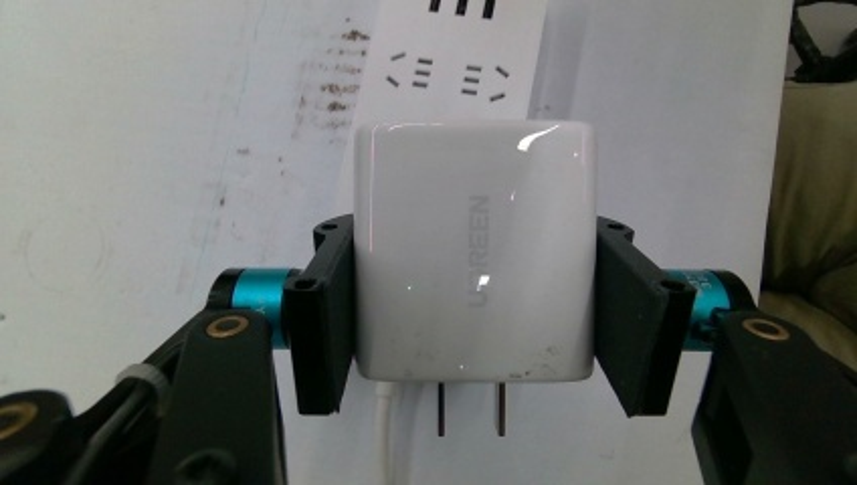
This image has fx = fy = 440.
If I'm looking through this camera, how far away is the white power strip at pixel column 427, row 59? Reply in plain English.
22.3 centimetres or so.
